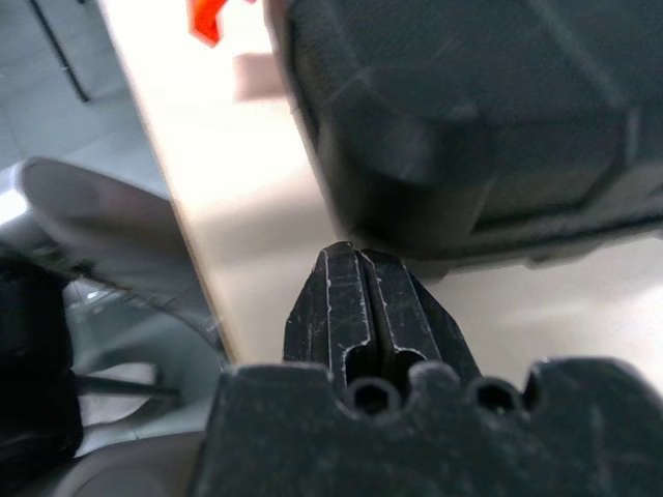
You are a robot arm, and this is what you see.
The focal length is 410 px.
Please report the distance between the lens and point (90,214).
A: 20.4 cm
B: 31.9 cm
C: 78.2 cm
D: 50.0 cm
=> B
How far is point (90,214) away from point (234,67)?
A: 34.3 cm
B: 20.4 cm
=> B
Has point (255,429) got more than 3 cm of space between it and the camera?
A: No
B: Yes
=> B
